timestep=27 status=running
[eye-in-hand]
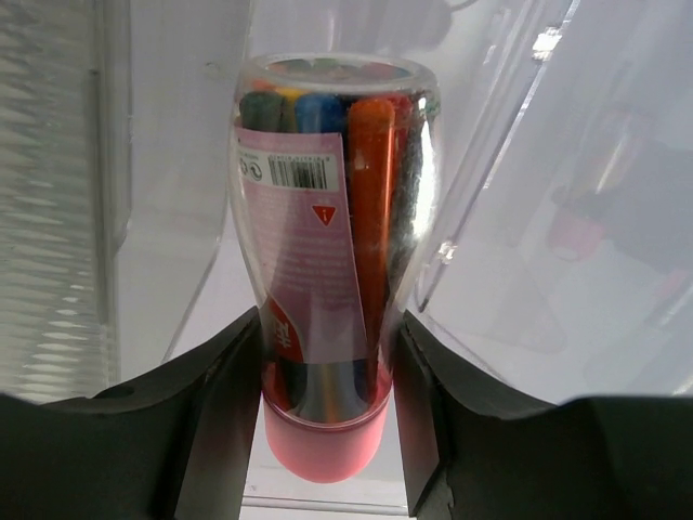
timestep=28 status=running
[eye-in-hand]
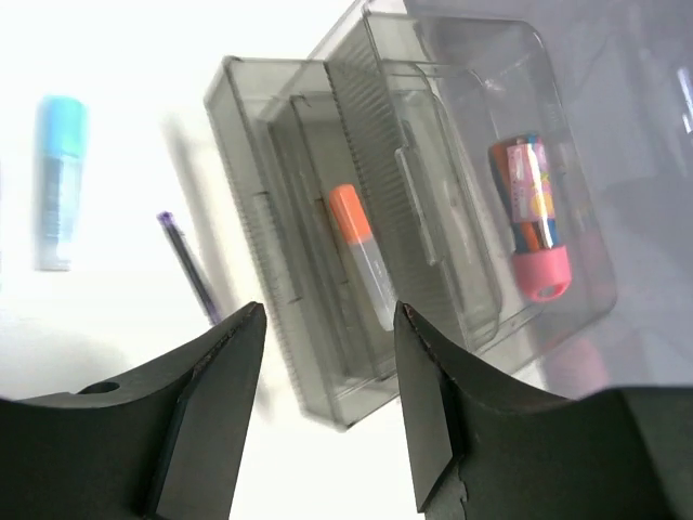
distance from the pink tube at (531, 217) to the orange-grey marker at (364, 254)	13.5 cm.
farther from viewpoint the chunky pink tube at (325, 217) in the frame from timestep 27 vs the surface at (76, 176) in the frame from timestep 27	The surface at (76, 176) in the frame from timestep 27.
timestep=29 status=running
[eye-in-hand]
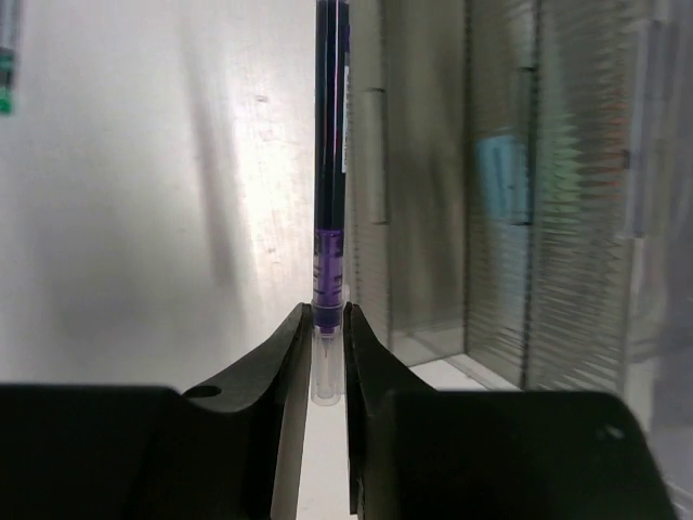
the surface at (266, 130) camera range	25.1 cm.
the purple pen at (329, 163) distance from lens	12.1 cm.
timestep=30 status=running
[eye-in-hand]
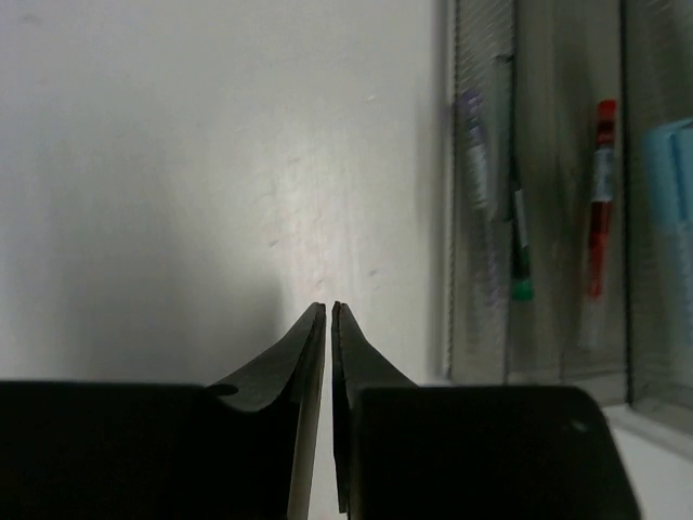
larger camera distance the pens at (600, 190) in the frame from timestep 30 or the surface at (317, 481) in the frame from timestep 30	The pens at (600, 190) in the frame from timestep 30.
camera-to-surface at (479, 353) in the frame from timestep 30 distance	20.2 cm.
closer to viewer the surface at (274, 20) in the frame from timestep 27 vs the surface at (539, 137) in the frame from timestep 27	The surface at (274, 20) in the frame from timestep 27.
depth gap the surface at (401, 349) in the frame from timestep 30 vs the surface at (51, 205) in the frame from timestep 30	4.4 cm.
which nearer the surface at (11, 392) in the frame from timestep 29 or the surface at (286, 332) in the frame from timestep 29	The surface at (11, 392) in the frame from timestep 29.
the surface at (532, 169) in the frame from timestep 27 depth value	28.0 cm.
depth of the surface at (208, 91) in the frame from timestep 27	21.9 cm.
